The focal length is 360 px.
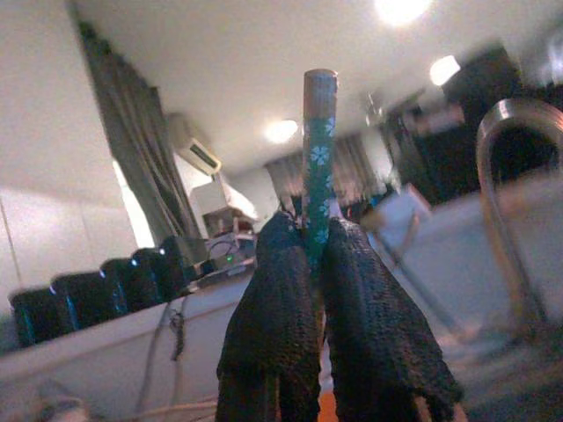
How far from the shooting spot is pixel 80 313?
629 mm

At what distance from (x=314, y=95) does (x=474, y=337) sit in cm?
56.7

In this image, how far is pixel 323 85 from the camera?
0.079 metres

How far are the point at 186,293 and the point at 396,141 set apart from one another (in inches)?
20.44

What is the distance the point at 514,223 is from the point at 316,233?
0.529 metres

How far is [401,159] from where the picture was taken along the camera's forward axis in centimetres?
73.2

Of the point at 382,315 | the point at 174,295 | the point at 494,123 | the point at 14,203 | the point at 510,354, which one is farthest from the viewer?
the point at 14,203

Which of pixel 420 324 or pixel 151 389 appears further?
pixel 151 389

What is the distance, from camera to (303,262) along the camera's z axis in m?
0.074

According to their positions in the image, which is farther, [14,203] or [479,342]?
[14,203]

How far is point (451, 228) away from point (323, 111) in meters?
0.511

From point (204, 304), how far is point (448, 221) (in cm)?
39.5

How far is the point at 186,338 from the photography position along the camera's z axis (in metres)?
0.569

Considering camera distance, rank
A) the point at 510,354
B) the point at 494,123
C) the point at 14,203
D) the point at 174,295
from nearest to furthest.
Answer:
the point at 494,123 < the point at 510,354 < the point at 174,295 < the point at 14,203

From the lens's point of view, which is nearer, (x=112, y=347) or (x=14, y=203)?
(x=112, y=347)

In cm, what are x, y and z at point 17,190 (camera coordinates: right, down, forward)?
(-61.3, -5.2, 80.5)

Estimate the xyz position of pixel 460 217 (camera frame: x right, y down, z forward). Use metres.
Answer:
(0.260, 0.007, 0.523)

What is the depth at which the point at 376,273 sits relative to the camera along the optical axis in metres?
0.070

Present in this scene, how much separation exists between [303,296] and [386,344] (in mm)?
16

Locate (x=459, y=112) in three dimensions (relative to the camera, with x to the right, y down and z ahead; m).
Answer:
(0.340, -0.197, 0.687)

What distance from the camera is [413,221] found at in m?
0.521

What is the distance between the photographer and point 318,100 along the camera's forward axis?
79 millimetres

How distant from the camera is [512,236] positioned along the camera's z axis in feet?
1.617
